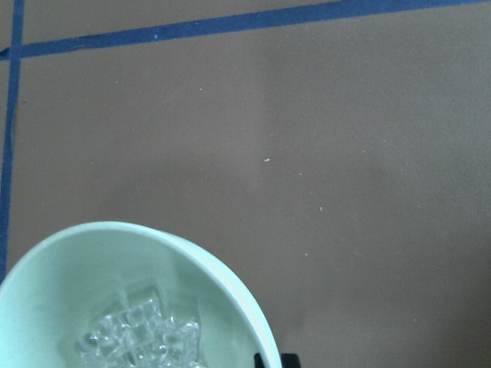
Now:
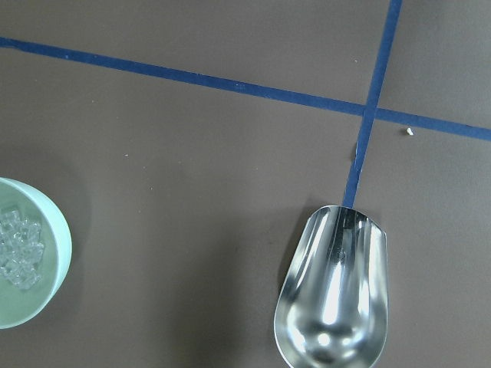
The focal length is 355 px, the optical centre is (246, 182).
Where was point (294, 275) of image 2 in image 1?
out of view
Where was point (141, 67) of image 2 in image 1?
[269, 16]
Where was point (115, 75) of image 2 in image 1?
[230, 41]
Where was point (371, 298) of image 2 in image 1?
out of view
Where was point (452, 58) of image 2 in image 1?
out of view
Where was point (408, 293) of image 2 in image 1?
out of view
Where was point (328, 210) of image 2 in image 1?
out of view
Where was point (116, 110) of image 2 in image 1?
[239, 93]
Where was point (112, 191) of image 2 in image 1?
[252, 226]
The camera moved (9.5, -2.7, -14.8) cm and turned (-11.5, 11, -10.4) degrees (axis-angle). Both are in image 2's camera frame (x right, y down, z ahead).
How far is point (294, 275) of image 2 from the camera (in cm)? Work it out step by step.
Same point in image 1: out of view, so can't triangulate
Depth by eye ≈ 32.4 cm
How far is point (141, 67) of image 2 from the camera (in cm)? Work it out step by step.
Same point in image 1: (269, 16)
Lens distortion: small
Without the rotation = (269, 16) rotated by (11.5, -11, 10.4) degrees = (240, -79)
Disparity in y = -79 - 67 = -146 px
Pixels from centre = -79 - 182 = -261 px
Depth = (focal length × move down - pixels from centre × move ahead) / disparity = (355 × (-2.7) - (-261) × (-14.8)) / (-146) = (-958.5 - 3862.8) / (-146) = -4821.3 / (-146) = 33.0 cm
